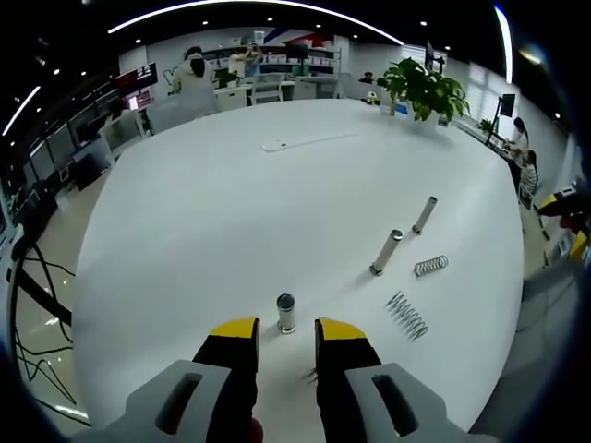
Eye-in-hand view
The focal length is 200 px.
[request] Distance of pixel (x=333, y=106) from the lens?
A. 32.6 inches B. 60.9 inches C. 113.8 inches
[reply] A
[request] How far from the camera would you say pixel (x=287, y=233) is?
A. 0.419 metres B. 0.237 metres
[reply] B
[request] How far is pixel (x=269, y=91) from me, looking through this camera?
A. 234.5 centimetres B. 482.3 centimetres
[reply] A
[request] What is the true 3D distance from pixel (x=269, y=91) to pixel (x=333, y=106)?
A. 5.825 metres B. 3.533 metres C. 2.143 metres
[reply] C
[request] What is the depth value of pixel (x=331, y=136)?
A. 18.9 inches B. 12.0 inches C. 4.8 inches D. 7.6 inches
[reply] A
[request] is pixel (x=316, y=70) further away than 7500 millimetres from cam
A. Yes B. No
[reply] B
